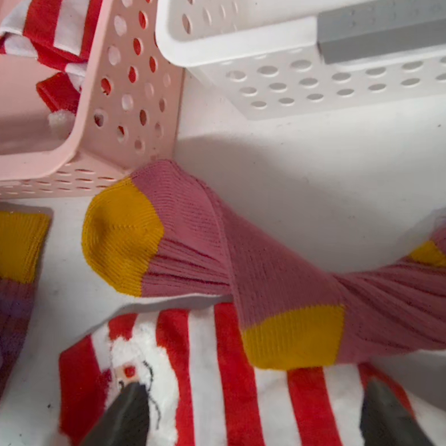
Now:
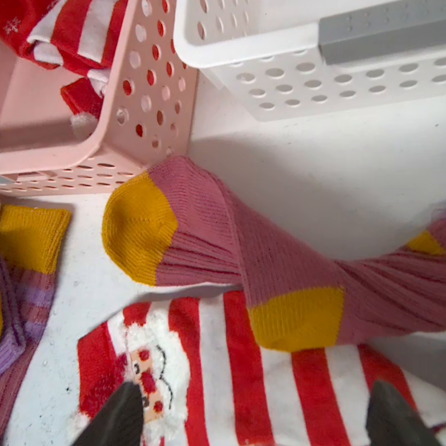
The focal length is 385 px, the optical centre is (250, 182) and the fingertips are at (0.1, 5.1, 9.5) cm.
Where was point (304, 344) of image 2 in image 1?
[301, 363]
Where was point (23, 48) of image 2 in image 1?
out of view
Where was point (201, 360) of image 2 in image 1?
[190, 378]
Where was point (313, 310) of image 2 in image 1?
[311, 329]
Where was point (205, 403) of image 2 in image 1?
[195, 425]
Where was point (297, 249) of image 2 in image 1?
[293, 263]
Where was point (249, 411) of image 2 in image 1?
[243, 434]
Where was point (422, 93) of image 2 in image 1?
[424, 92]
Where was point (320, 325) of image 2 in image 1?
[318, 344]
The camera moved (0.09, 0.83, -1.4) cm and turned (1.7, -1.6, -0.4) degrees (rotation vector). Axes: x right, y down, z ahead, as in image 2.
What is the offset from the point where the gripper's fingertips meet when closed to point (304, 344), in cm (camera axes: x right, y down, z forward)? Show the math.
Match in image 1: (301, 363)
Lens distortion: small
With the camera's turn undone = (301, 363) rotated by (-1.7, 1.6, 0.4) degrees = (311, 378)
Parallax in y = 378 - 344 = 34 px
Pixels from centre = 378 - 182 = 196 px
Depth = (focal length * move down - pixels from centre * move ahead) / parallax = (385 * 0.83 - 196 * (-1.4)) / 34 = (319.55 - (-274.4)) / 34 = 593.95 / 34 = 17.5 cm
Right of the camera ~ 2.4 cm
Down from the camera ~ 6.9 cm
Offset = (right, down, depth) - fingertips = (2.4, 6.9, 17.5) - (0.1, 5.1, 9.5) = (2.3, 1.8, 8.0) cm
Between the fingers? no
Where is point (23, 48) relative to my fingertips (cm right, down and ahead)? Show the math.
Match in image 1: out of view, so can't triangulate
Depth by eye ~ 23.3 cm
Right of the camera ~ -13.8 cm
Down from the camera ~ -7.6 cm
Offset = (right, down, depth) - fingertips = (-13.8, -7.6, 23.3) - (0.1, 5.1, 9.5) = (-13.9, -12.7, 13.8) cm
Between the fingers? no
